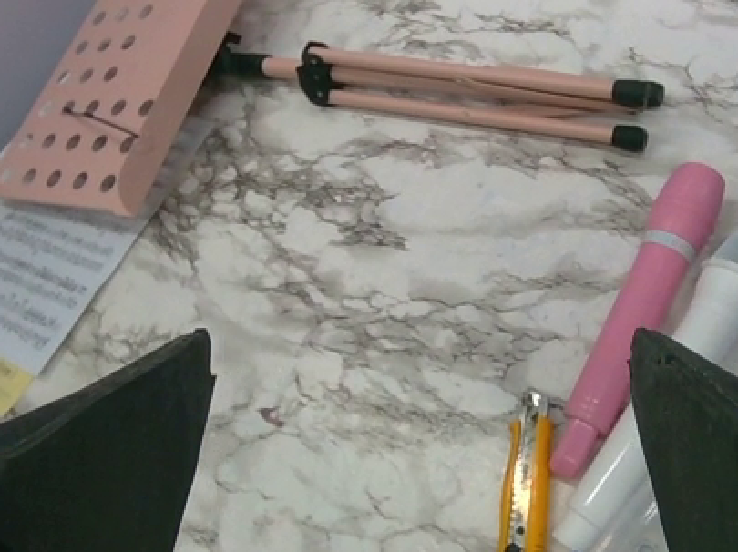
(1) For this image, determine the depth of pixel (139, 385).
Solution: 119 millimetres
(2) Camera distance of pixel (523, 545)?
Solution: 440 millimetres
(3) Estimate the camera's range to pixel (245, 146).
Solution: 724 millimetres
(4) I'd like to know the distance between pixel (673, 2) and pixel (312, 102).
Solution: 347 millimetres
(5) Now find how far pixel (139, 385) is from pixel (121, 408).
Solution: 7 millimetres
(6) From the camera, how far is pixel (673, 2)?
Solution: 605 millimetres
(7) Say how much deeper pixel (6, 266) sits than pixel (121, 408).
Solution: 661 millimetres
